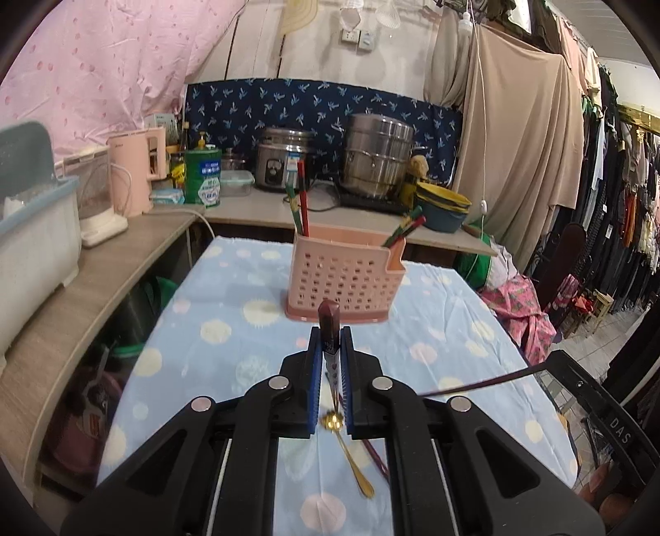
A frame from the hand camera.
> What's the depth of the utensil basket at (344, 280) in this frame, in centimetres? Leave out the unit.
38
> What's the depth of the tabletop at (231, 337) in this frame, in centimetres? Leave out the unit.
34
> What's the depth of the steamer pot at (378, 154) in this frame, in centimetres? Leave out the unit.
84
> What's the depth of pixel (282, 168) in this frame, in centimetres? Leave out the unit.
91
> What's the depth of the spoon at (349, 453) in this frame, in centimetres? Leave out the unit.
23
> What's the depth of the counter at (247, 212) in this frame, in centimetres? Leave out the unit.
75
> distance from camera to pixel (223, 121), in centimetres? Leave out the unit.
104
